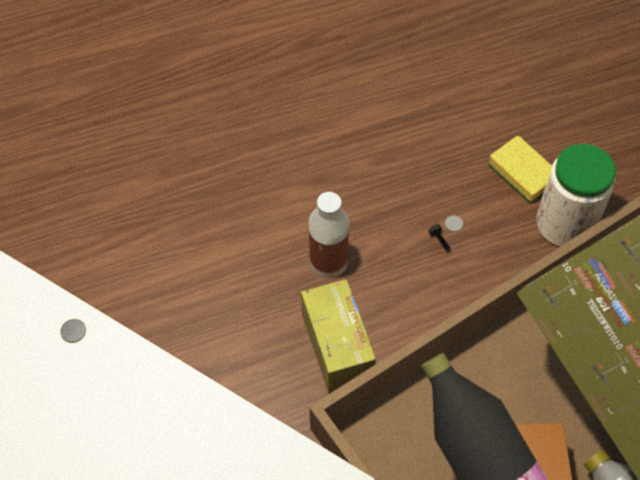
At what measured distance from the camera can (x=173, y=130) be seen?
5.471 feet

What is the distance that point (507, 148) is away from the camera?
5.307 ft

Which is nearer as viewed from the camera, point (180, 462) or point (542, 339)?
point (180, 462)

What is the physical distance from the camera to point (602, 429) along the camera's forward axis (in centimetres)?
142.8

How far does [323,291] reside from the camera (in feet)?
4.768

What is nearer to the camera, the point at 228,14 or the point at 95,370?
the point at 95,370

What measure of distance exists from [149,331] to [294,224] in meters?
0.255

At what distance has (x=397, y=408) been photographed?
1443mm

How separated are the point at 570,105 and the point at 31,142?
806 mm

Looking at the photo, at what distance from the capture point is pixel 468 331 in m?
1.477

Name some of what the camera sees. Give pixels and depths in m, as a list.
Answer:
- bottle (328, 237): 1.448 m
- jar (575, 192): 1.449 m

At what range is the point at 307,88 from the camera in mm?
1706

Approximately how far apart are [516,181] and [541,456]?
1.396ft

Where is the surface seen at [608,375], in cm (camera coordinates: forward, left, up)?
(129.0, -33.2, -15.6)

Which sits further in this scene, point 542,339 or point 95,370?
point 542,339

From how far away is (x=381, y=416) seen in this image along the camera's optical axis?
56.59 inches

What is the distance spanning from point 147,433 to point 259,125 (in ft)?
2.614

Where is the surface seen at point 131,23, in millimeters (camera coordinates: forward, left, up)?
(1772, 298, 342)
